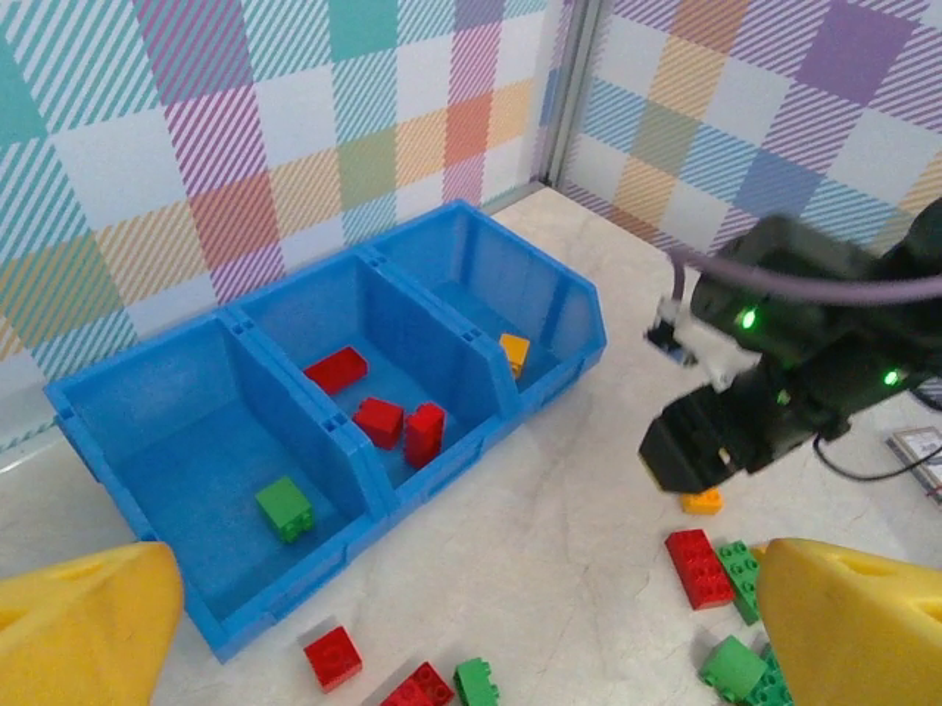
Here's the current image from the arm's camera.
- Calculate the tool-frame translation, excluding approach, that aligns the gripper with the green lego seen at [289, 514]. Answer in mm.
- 144 millimeters left / 255 millimeters down
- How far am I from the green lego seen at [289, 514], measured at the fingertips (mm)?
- 422 millimeters
